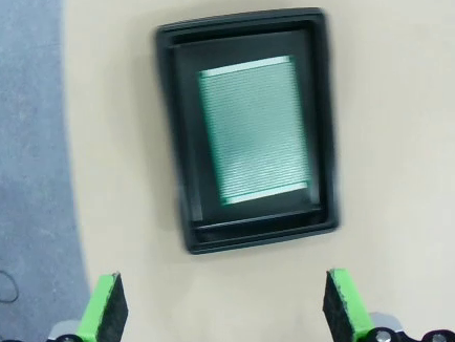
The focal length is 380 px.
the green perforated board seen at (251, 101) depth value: 0.320 metres
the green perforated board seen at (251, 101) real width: 0.084 metres
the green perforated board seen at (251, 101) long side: 0.119 metres
